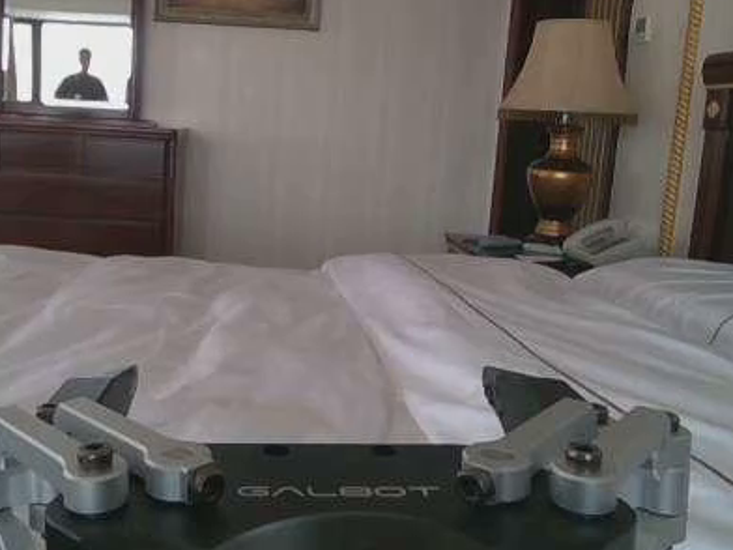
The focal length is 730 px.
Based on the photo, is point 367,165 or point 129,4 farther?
point 367,165

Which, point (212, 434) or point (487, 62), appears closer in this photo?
point (212, 434)

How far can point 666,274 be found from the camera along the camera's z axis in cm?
169.5

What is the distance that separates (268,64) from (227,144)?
1.459ft

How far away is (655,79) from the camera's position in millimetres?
2364

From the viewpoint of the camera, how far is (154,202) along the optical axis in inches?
121.19

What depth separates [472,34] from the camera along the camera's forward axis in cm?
363.8

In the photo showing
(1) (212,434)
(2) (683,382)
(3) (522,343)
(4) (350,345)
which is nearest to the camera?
(1) (212,434)

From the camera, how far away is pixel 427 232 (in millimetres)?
3811

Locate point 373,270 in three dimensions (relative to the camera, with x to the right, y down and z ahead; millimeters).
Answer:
(10, -11, 1498)

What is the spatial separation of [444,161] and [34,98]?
204.9 cm

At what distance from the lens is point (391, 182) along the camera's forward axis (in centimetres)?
372.6

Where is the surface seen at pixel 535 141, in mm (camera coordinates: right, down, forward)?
(809, -653, 3622)

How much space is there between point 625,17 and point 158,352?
2.164 m

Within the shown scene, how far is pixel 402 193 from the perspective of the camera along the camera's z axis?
3.748m

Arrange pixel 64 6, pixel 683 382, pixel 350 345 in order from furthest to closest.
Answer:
pixel 64 6, pixel 350 345, pixel 683 382

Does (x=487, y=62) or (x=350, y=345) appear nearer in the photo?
(x=350, y=345)

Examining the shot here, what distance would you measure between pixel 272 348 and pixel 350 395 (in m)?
0.159

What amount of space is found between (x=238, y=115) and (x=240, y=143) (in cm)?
13.9

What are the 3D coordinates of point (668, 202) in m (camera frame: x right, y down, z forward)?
(0.889, -0.219, 2.280)

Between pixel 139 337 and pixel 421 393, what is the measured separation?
0.423 m

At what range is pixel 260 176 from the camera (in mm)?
3611

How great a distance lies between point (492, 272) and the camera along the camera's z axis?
1489 millimetres
